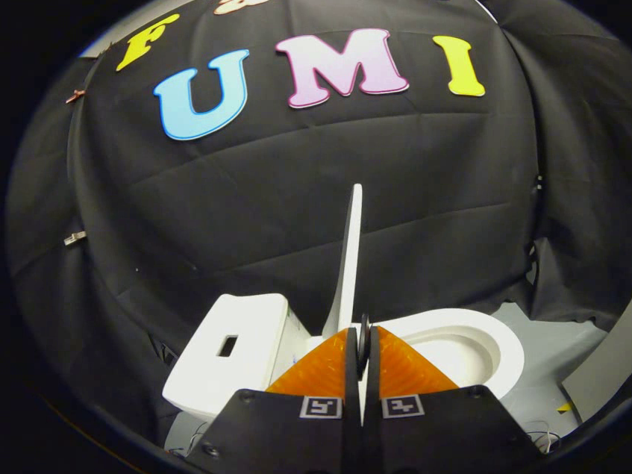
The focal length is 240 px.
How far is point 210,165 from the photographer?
64.0cm

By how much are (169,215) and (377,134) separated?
2.263ft

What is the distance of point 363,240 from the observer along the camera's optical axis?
0.745 m

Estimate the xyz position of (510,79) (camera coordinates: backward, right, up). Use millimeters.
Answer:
(-512, 695, 716)

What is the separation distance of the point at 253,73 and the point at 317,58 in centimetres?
19.4

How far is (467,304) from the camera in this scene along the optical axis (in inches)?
35.12

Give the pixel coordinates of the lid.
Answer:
[349,263]

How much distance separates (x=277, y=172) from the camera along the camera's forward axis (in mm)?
664

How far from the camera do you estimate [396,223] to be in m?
0.732

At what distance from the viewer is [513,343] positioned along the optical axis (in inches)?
13.53

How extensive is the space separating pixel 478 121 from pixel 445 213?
401mm

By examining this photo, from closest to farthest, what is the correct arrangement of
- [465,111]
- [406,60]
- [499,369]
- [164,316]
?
[499,369]
[406,60]
[465,111]
[164,316]

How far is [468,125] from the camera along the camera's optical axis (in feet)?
2.009

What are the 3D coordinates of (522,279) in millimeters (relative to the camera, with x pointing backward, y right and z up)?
(-908, 1043, -263)

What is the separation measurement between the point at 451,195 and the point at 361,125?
391 mm

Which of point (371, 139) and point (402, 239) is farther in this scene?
point (402, 239)

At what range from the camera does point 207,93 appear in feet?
1.838

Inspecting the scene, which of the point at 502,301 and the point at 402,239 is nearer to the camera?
the point at 402,239
